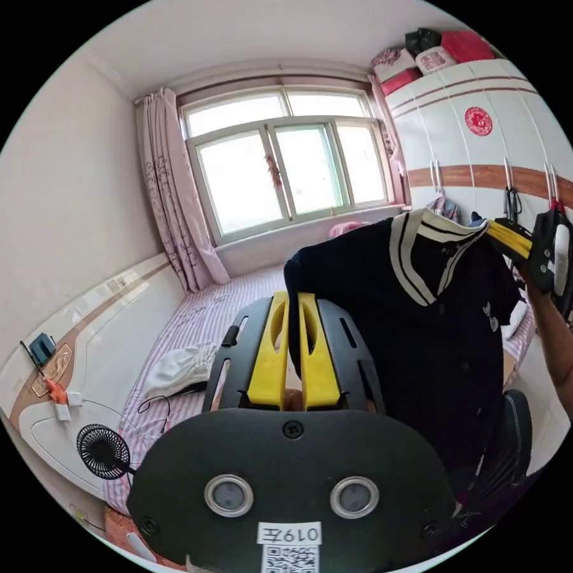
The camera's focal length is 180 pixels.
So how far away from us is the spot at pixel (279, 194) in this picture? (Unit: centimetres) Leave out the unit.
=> 243.6
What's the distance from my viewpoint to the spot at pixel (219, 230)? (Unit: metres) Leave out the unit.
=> 2.407
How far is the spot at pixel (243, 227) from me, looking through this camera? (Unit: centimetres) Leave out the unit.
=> 253.5
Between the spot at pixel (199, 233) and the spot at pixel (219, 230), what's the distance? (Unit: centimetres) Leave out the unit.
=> 48.4
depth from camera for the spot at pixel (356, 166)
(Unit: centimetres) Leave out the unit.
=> 254.2
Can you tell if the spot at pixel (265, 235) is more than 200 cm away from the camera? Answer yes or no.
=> Yes
